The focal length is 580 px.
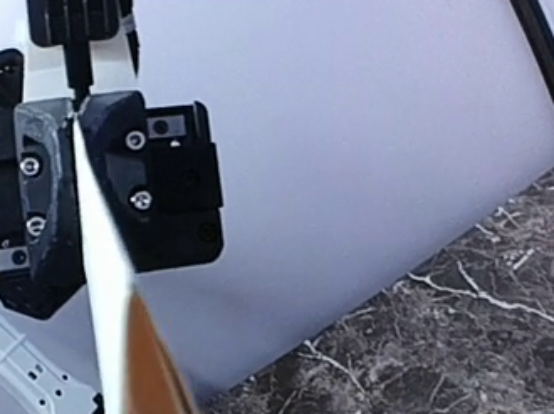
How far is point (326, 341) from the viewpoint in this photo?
699 mm

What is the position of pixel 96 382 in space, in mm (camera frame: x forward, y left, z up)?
(687, 230, -224)

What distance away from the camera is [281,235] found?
2.417 feet

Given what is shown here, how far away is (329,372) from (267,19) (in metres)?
0.43

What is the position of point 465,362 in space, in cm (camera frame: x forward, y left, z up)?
(53.5, -18.9, -14.9)

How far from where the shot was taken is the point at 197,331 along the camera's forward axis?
73.2cm

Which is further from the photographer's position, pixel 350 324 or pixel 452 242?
pixel 452 242

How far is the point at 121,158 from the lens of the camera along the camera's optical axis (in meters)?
0.19

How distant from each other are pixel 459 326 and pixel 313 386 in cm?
17.8

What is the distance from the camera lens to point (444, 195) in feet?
2.58

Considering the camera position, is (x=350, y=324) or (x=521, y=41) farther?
(x=521, y=41)

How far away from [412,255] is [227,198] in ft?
0.90

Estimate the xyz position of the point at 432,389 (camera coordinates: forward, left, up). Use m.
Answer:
(0.527, -0.154, -0.173)

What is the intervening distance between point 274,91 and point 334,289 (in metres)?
0.27

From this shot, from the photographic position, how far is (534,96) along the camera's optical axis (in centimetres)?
80.5

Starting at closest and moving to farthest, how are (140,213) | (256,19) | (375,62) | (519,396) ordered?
(140,213), (519,396), (256,19), (375,62)

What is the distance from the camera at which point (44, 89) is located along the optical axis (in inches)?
8.42

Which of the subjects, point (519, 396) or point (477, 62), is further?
point (477, 62)

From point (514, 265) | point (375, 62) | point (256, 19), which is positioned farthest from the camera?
point (375, 62)

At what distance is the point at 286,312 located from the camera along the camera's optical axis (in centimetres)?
75.8

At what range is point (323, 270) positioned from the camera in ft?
2.49

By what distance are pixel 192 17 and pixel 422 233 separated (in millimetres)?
418

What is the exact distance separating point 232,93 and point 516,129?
422mm
